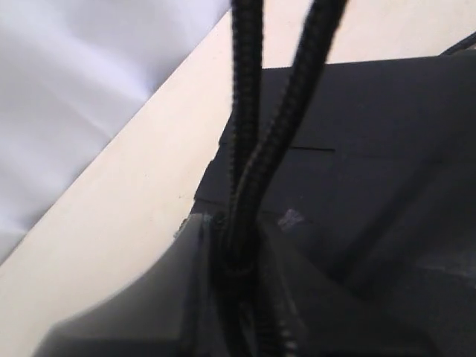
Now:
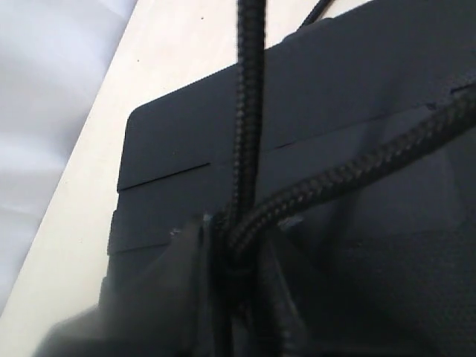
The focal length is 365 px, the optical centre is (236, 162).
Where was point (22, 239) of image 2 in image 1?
[88, 152]
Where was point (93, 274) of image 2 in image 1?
[150, 210]
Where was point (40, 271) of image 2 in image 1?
[96, 187]
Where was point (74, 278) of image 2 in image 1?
[128, 206]
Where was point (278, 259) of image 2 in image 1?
on the gripper
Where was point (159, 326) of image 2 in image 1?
on the gripper
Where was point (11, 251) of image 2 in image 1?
[75, 158]
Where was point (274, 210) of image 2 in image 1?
moved
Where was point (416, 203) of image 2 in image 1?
out of view
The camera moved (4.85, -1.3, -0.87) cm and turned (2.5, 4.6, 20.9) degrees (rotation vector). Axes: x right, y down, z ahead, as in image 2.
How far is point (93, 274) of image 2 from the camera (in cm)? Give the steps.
Match in image 1: (150, 210)
Lens distortion: small
Without the rotation = (150, 210) rotated by (-2.5, -4.6, -20.9) degrees = (145, 261)
Parallax in x = 145 - 93 = 52 px
Pixels from centre = 145 - 236 = -91 px
Depth = (focal length * move right - pixels from centre * move ahead) / parallax = (365 * 4.85 - (-91) * (-0.87)) / 52 = (1770.25 - 79.17) / 52 = 1691.08 / 52 = 32.5 cm
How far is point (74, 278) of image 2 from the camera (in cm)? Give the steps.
Match in image 1: (128, 206)
Lens distortion: small
Without the rotation = (128, 206) rotated by (-2.5, -4.6, -20.9) degrees = (122, 266)
Parallax in x = 122 - 74 = 48 px
Pixels from centre = 122 - 236 = -114 px
Depth = (focal length * move right - pixels from centre * move ahead) / parallax = (365 * 4.85 - (-114) * (-0.87)) / 48 = (1770.25 - 99.18) / 48 = 1671.07 / 48 = 34.8 cm
